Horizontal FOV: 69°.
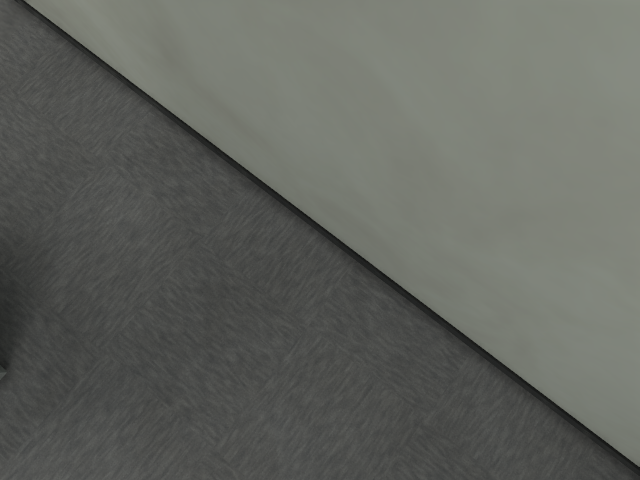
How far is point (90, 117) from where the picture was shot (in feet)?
5.969

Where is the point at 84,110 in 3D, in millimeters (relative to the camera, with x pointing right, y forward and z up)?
(-917, 1826, 504)

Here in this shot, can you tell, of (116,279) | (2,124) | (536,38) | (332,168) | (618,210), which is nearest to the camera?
(536,38)

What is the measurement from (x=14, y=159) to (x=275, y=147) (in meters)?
1.156

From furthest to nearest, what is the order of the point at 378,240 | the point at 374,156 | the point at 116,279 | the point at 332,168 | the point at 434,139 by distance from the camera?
the point at 116,279 > the point at 378,240 > the point at 332,168 > the point at 374,156 > the point at 434,139

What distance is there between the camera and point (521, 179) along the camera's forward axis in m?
0.649

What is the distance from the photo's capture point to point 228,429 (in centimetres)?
155.5

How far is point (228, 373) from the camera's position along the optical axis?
1.597 metres

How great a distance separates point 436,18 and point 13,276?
172.1cm

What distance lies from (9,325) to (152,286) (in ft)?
1.647

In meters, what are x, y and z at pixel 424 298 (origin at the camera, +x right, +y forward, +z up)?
(0.341, 1.532, -0.191)

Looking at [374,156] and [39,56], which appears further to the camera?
[39,56]

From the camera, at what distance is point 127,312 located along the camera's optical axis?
1643 mm

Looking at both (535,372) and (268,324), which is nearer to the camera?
(535,372)

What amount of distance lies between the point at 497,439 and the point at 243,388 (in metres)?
0.864

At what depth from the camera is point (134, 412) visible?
1564mm

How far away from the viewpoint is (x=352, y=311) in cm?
165.2

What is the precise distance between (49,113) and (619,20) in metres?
1.961

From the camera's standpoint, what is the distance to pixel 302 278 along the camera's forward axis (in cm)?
167.8

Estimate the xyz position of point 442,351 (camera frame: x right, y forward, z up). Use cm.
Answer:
(42.4, 162.2, -38.6)

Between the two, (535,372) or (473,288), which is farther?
(535,372)

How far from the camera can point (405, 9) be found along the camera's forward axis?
531 mm

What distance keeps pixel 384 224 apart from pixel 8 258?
1.378 meters
